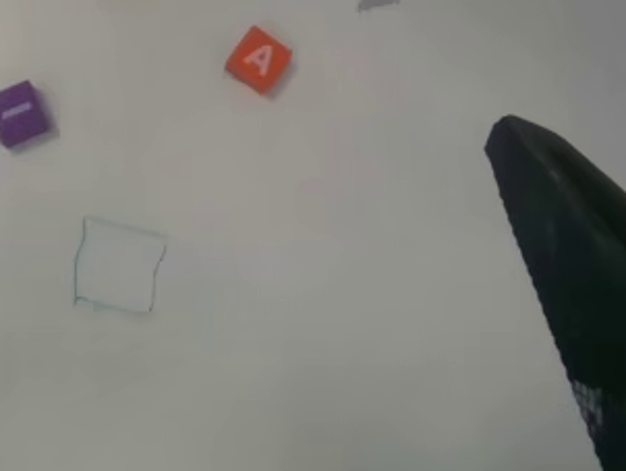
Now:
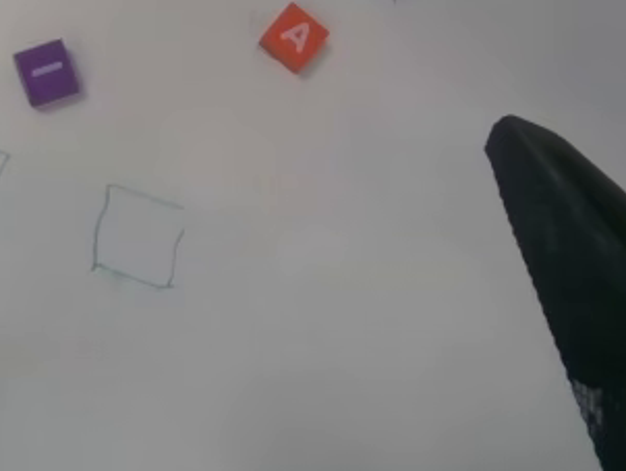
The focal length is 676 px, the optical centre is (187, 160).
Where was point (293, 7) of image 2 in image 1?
[255, 30]
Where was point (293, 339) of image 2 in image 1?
[277, 359]
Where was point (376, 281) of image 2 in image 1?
[357, 295]
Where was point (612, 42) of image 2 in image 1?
[583, 38]
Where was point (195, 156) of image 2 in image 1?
[169, 184]
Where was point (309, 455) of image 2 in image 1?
out of view
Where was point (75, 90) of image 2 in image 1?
[47, 128]
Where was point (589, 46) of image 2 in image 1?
[559, 44]
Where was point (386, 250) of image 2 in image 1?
[366, 263]
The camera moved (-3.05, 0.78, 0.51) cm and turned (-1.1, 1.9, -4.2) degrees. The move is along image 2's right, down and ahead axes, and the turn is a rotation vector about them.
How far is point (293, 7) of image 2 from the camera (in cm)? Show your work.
Same point in image 1: (255, 30)
Lens distortion: small
With the camera's turn undone = (255, 30) rotated by (1.1, -1.9, 4.2) degrees = (242, 21)
Disparity in x = 242 - 293 = -51 px
Pixels from centre = 242 - 187 = 55 px
Depth = (focal length * move right - pixels from centre * move ahead) / disparity = (676 * (-3.05) - 55 * 0.51) / (-51) = (-2061.8 - 28.05) / (-51) = -2089.85 / (-51) = 41.0 cm
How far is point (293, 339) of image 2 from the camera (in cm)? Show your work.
Same point in image 1: (277, 359)
Lens distortion: small
With the camera's turn undone = (277, 359) rotated by (1.1, -1.9, 4.2) degrees = (240, 349)
Disparity in x = 240 - 293 = -53 px
Pixels from centre = 240 - 187 = 53 px
Depth = (focal length * move right - pixels from centre * move ahead) / disparity = (676 * (-3.05) - 53 * 0.51) / (-53) = (-2061.8 - 27.03) / (-53) = -2088.83 / (-53) = 39.4 cm
